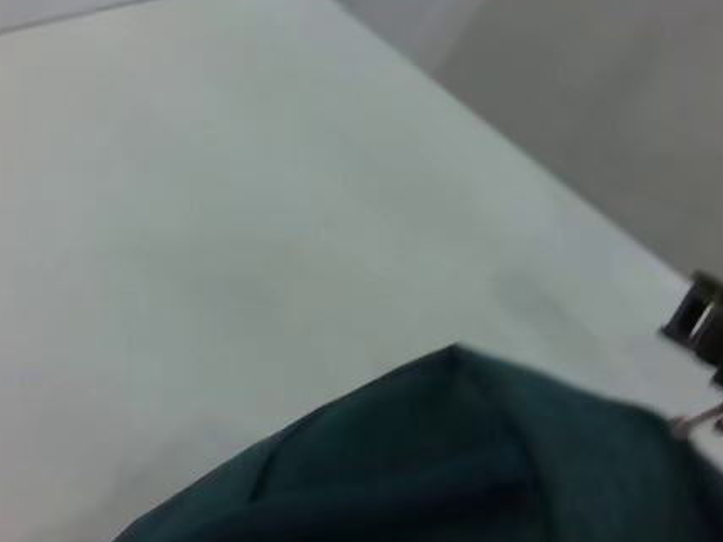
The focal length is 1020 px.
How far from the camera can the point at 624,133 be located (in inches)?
66.36

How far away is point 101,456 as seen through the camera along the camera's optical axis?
40.1 centimetres

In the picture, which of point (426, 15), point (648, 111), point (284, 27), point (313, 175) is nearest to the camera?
point (313, 175)

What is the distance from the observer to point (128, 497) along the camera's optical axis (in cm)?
39.5

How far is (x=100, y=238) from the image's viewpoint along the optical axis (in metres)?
0.49

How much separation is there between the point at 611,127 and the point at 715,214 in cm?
22.1

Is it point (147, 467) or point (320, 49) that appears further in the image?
point (320, 49)

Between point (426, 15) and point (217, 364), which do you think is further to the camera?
point (426, 15)

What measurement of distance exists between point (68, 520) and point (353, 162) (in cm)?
37.3

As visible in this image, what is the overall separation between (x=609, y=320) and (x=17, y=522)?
1.565ft

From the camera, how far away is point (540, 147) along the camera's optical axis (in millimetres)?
1743

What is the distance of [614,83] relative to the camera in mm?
1656

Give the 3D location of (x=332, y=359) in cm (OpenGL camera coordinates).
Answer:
(-1.5, -4.6, -52.7)

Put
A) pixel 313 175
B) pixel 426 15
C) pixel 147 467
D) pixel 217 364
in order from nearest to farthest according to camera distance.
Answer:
pixel 147 467 < pixel 217 364 < pixel 313 175 < pixel 426 15

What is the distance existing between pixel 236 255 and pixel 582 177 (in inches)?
50.44

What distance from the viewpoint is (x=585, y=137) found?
67.30 inches

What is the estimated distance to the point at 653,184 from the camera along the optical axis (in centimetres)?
170.8

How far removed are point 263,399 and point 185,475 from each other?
0.07 metres

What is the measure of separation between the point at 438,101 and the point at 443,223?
174mm

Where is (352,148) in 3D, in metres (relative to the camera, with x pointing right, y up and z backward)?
(-0.006, 0.083, -0.702)

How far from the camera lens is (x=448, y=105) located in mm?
842

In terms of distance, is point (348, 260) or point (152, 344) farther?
point (348, 260)

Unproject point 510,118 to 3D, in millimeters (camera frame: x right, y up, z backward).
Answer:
(246, 252, -1736)
